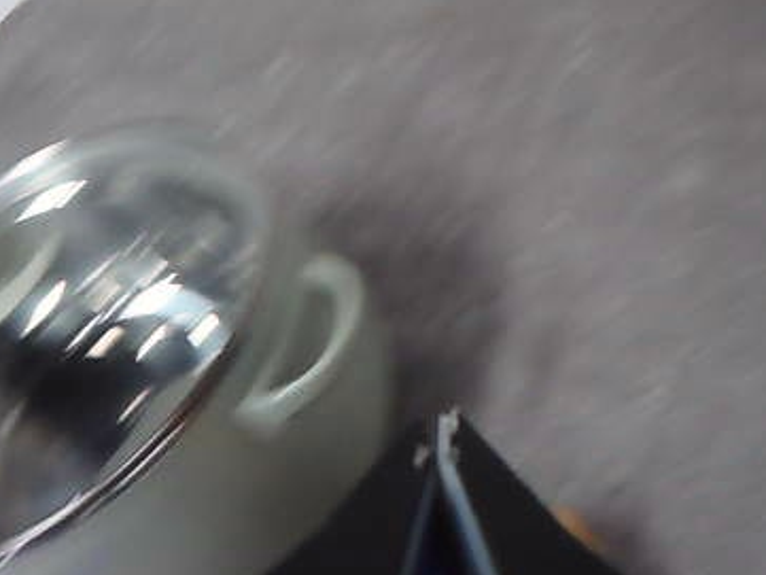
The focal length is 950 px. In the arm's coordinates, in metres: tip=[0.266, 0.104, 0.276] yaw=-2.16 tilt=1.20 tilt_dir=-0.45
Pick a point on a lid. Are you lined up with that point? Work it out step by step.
Lid: pixel (47, 325)
Going straight down, the gripper lands: below the picture
Error right in the picture ≈ -0.281 m
Error up in the picture ≈ 0.262 m
Picture right, in the arm's axes = (cos(yaw), sin(yaw)) = (cos(-2.16), sin(-2.16)) = (-0.556, -0.831)
Picture up, in the arm's axes = (-sin(yaw), cos(yaw)) = (0.831, -0.556)
Move = error right × picture right + error up × picture up = -0.281 × (-0.556, -0.831) + 0.262 × (0.831, -0.556) = (0.374, 0.088) m
Goal = tip + move = (0.266, 0.104) + (0.374, 0.088) = (0.640, 0.192) m
Distance to move = √(0.374² + 0.088²) = 0.384 m
Lined up (within 0.02 m)? 0.384 ≥ 0.02, so no
